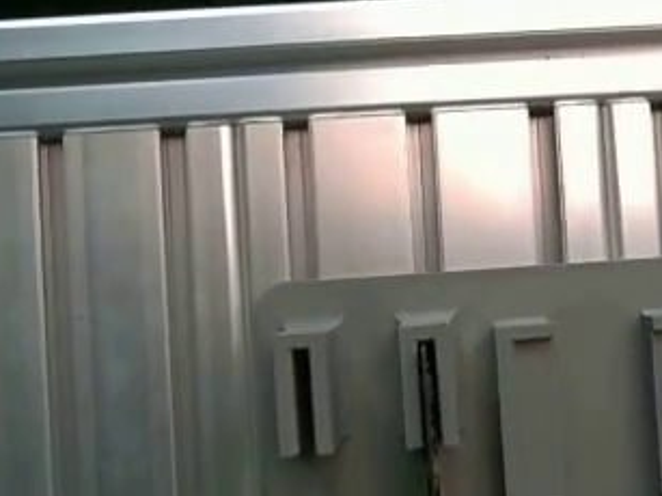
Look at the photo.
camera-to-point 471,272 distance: 10.4 inches
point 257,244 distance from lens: 10.9 inches
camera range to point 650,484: 10.1 inches
